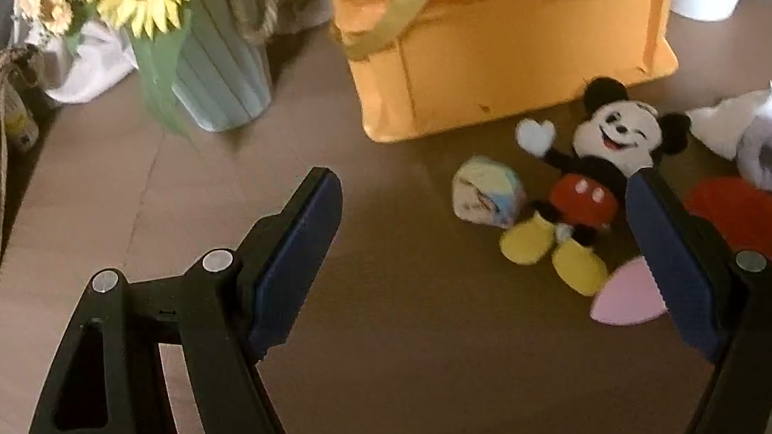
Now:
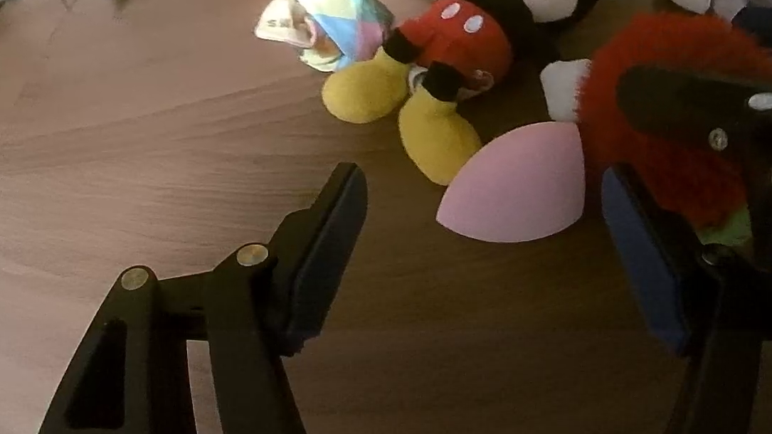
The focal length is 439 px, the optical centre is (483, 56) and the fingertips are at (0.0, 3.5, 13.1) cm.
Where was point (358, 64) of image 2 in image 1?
[521, 224]
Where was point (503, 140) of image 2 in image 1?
[623, 269]
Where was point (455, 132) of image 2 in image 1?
[596, 266]
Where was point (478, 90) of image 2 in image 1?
[603, 236]
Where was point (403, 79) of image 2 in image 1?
[552, 232]
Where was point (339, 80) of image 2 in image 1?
[511, 236]
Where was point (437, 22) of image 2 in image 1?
[574, 194]
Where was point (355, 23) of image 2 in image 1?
[512, 196]
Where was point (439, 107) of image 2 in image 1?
[584, 250]
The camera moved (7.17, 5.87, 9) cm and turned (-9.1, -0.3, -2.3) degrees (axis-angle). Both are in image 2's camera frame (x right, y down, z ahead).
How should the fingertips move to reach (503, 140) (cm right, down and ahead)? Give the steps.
Same point in image 1: (623, 269)
Lens distortion: too large to triangulate
Estimated depth: about 13.8 cm
Right of the camera = (x - centre x) * depth / focal length = (503 - 483) * 13.8 / 439 = 0.6 cm
Down from the camera = (y - centre y) * depth / focal length = (140 - 56) * 13.8 / 439 = 2.6 cm
Offset = (right, down, depth) - fingertips = (0.6, 2.6, 13.8) - (0.0, 3.5, 13.1) = (0.6, -0.9, 0.7) cm
Between the fingers? maybe
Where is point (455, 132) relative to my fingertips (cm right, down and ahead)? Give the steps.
Same point in image 1: (596, 266)
Lens distortion: too large to triangulate
Estimated depth: about 15.5 cm
Right of the camera = (x - centre x) * depth / focal length = (455 - 483) * 15.5 / 439 = -1.0 cm
Down from the camera = (y - centre y) * depth / focal length = (132 - 56) * 15.5 / 439 = 2.7 cm
Offset = (right, down, depth) - fingertips = (-1.0, 2.7, 15.5) - (0.0, 3.5, 13.1) = (-1.0, -0.8, 2.4) cm
Between the fingers? no
